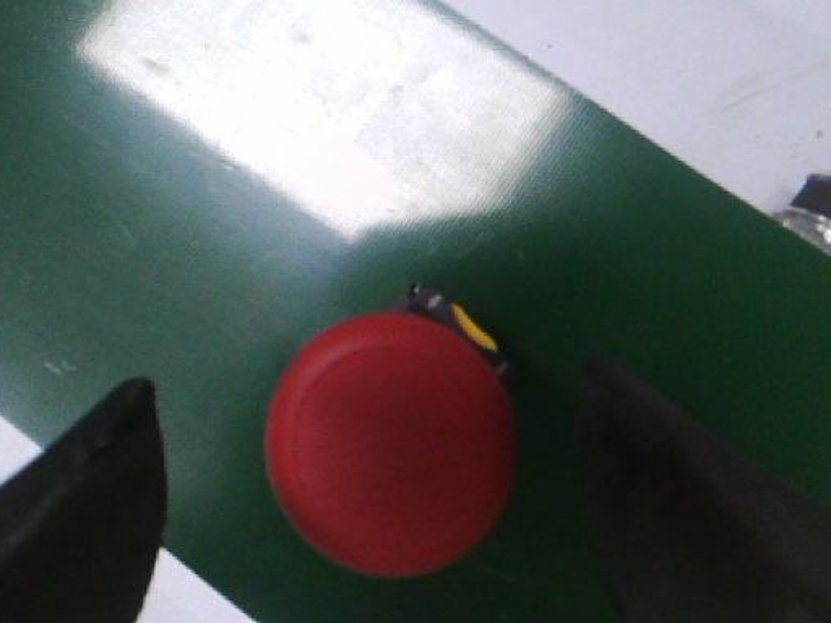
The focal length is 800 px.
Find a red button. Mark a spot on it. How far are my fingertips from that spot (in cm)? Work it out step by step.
Where the fingertips would meet: at (382, 434), depth ≈ 11.7 cm
Red button: at (390, 427), depth ≈ 13.3 cm
Forward = object depth - fingertip depth = 13.3 - 11.7 = 1.6 cm
Right of the fingertips ≈ 0.2 cm
Down from the fingertips ≈ 0.3 cm
Distance = √(forward² + right² + down²) = √(1.6² + 0.2² + 0.3²) = 1.6 cm
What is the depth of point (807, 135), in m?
0.257
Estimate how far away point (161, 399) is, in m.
0.200
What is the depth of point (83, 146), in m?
0.206
